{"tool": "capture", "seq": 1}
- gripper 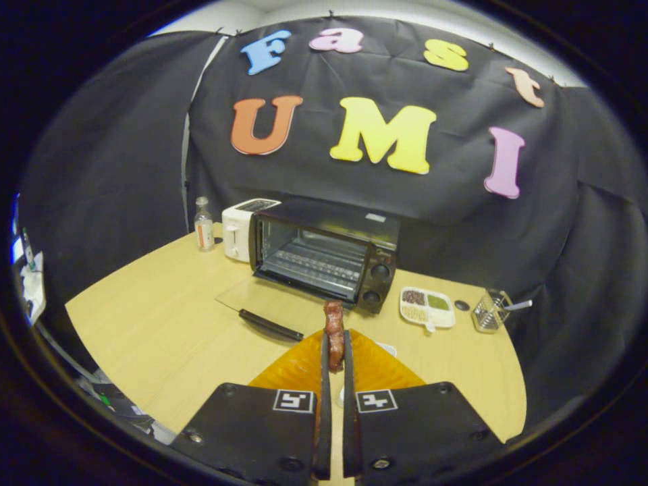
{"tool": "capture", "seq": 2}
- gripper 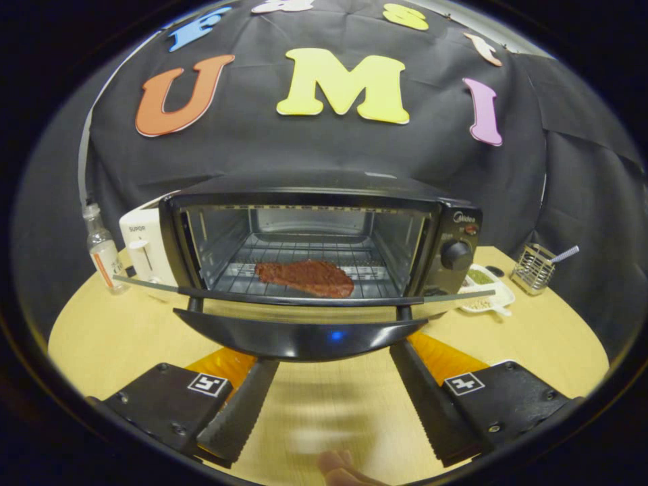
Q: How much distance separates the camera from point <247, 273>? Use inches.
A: Around 11.7 inches
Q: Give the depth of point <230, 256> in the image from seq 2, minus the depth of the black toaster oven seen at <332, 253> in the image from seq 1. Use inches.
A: -13.4 inches
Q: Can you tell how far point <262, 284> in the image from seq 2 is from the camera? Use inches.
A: Around 10.7 inches
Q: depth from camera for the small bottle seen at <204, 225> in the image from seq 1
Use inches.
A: Around 24.6 inches
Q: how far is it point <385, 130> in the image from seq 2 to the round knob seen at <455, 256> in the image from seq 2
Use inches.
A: Around 17.8 inches
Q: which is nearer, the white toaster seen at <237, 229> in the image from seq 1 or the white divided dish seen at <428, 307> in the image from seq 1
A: The white divided dish
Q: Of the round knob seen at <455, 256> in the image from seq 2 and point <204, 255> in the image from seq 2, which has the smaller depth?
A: The round knob seen at <455, 256> in the image from seq 2
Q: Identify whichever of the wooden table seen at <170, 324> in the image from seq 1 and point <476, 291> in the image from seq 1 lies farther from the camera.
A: Point <476, 291> in the image from seq 1
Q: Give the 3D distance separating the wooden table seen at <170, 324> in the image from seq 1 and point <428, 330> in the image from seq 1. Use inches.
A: Around 23.2 inches
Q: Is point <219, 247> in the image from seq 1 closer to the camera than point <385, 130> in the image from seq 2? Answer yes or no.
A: No
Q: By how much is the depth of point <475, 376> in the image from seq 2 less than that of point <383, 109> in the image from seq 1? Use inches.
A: 22.0 inches
